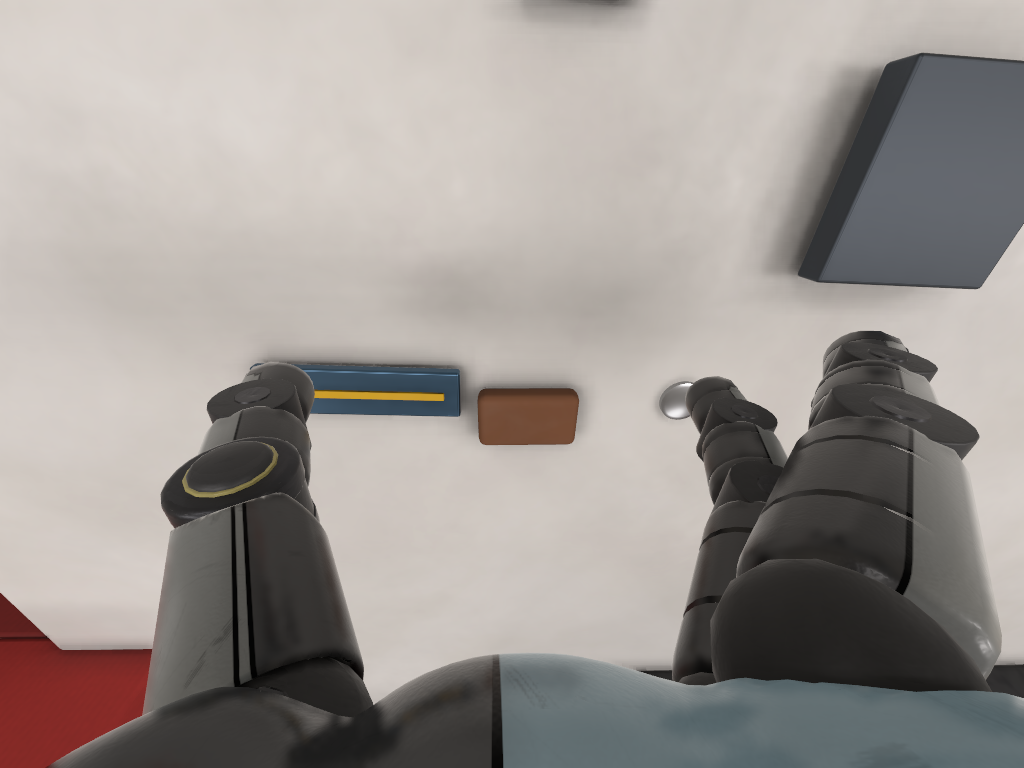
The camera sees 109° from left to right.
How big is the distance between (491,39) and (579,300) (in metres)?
0.190

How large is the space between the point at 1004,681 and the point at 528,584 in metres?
0.942

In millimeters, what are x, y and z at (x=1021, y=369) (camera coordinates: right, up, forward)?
(529, 15, 381)

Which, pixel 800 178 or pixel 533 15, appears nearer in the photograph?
pixel 533 15

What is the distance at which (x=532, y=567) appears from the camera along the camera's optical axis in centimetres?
51.4

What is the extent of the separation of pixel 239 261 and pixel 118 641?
0.687m

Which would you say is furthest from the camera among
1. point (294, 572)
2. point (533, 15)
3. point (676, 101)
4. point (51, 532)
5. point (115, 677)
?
point (115, 677)

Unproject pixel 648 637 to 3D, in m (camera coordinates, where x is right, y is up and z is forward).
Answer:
(0.230, -0.427, 0.618)

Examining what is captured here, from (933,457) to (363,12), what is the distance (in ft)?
1.127

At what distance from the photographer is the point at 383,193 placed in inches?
11.10

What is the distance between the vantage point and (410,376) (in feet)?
1.116

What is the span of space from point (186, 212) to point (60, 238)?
0.349ft

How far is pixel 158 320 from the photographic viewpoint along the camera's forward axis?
0.324 meters

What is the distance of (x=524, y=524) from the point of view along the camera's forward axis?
47.0 centimetres

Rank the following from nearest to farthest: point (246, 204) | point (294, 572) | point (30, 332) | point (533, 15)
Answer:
point (294, 572) < point (533, 15) < point (246, 204) < point (30, 332)

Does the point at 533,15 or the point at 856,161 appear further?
the point at 856,161

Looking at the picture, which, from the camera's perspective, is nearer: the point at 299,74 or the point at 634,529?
the point at 299,74

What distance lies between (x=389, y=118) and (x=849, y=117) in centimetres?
33.4

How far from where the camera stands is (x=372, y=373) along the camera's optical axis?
1.107 ft

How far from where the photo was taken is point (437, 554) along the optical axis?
19.43 inches

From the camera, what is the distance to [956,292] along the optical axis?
1.106 feet

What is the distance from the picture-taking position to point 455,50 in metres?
0.243

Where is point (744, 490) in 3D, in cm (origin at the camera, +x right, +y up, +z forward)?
(6.1, -2.8, 9.7)
